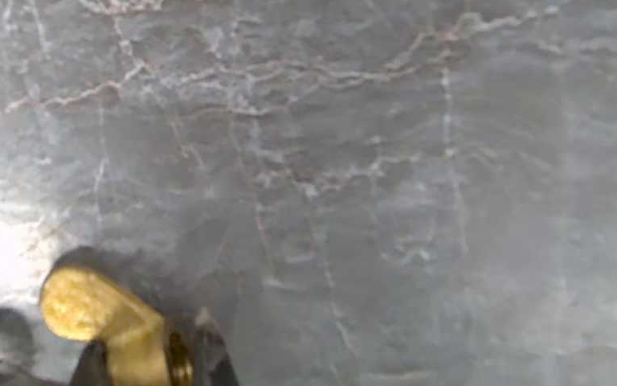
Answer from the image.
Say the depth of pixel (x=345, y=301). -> Roughly 105 mm
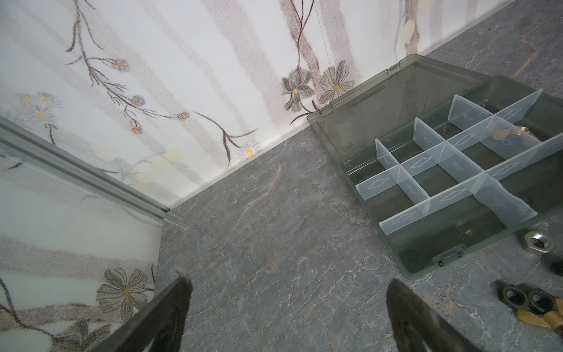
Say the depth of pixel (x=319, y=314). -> Roughly 287 mm
